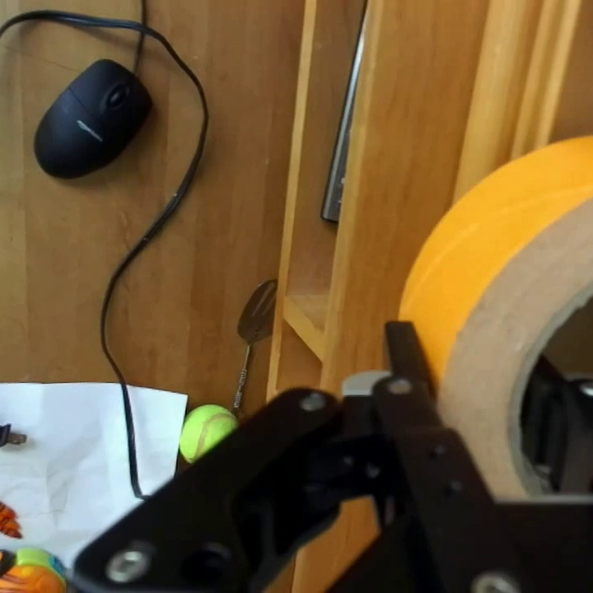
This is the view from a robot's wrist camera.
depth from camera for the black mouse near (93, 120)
I'd estimate 47.7cm.
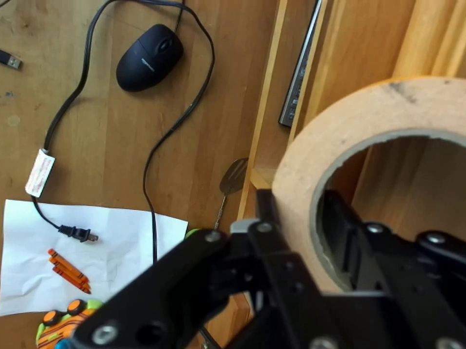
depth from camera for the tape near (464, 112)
I'd estimate 12.6cm.
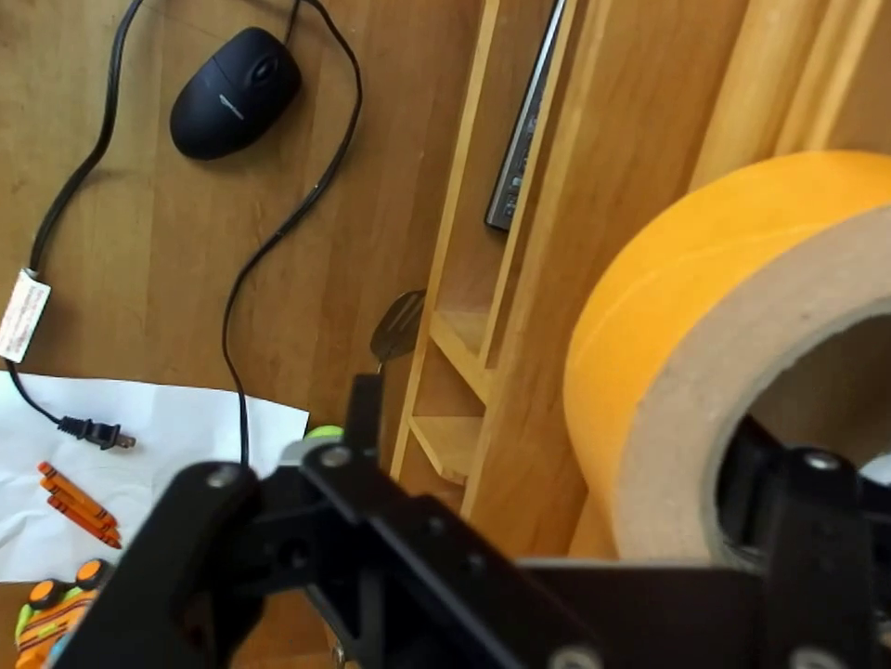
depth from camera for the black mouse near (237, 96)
I'd estimate 47.9cm.
